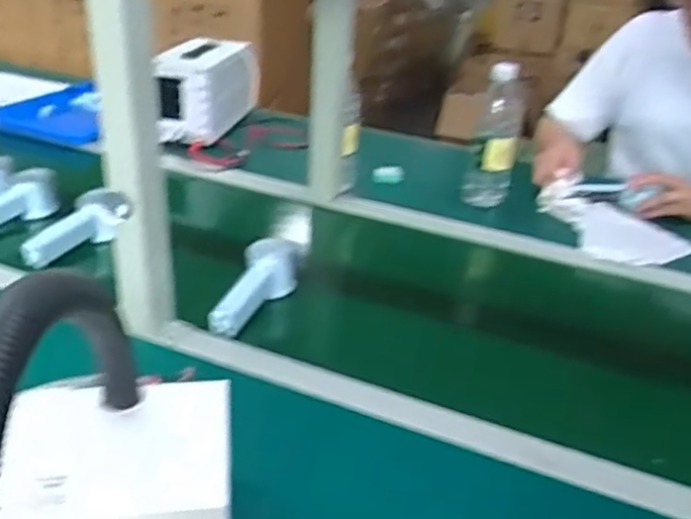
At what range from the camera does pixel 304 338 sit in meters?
1.299

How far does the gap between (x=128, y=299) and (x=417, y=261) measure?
0.628m

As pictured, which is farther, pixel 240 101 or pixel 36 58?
pixel 36 58

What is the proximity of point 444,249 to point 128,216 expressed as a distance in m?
0.664

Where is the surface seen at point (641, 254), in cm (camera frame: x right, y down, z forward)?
(44.5, -0.8, 104.6)

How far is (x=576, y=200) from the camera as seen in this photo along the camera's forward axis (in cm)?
118.0

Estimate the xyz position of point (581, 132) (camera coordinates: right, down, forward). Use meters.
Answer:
(0.485, -0.261, 1.430)

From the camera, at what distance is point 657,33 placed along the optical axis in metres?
1.284

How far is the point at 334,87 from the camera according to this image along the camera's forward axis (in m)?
1.081

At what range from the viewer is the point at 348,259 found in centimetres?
127.8

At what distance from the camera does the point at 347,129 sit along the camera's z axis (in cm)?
115.9

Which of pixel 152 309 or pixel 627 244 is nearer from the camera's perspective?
pixel 152 309

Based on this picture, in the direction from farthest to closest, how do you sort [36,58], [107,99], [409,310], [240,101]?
[36,58] → [240,101] → [409,310] → [107,99]

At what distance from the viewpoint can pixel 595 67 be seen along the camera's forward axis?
1384 millimetres

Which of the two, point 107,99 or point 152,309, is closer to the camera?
point 107,99

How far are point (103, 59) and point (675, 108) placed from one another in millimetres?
1038

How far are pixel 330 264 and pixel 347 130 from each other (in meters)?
0.259

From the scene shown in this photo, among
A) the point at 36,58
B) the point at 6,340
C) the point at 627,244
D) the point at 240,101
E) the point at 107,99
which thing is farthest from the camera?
the point at 36,58

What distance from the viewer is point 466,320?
1310mm

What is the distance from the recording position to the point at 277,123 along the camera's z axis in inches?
59.51

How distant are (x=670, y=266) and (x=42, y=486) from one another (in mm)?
901

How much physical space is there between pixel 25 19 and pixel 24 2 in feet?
0.212

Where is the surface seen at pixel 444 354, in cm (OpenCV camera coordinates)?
(17.4, 16.7, 123.1)
